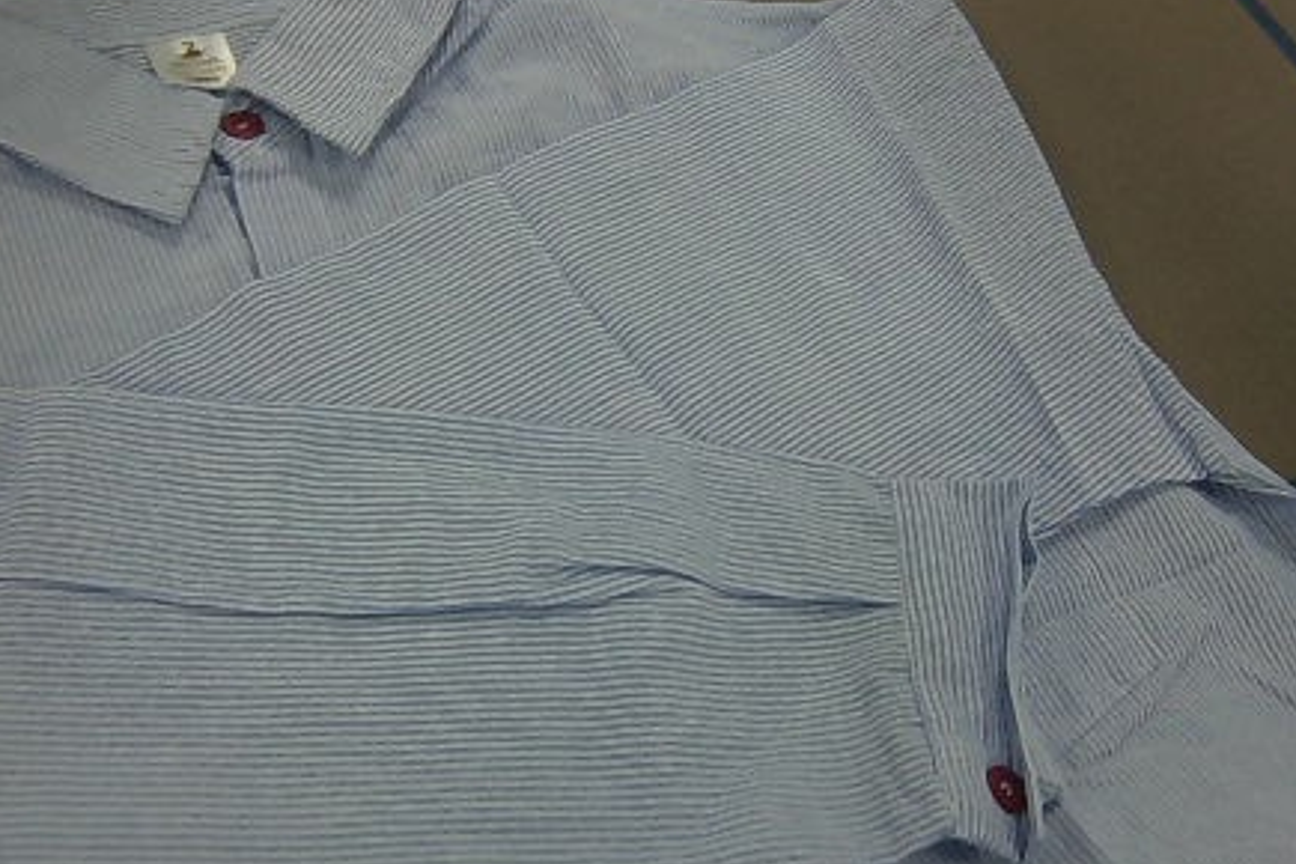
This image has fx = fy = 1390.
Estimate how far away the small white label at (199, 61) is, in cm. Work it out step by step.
True size ≈ 2.6 cm
Edges: (150, 61), (233, 61)
Size in the image = 233 - 150 = 83 px
Depth = focal length * true size / size in the image = 1390 * 2.6 / 83 = 43.5 cm
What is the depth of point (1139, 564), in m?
0.417
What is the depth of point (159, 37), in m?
0.457
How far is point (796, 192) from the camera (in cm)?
47.1
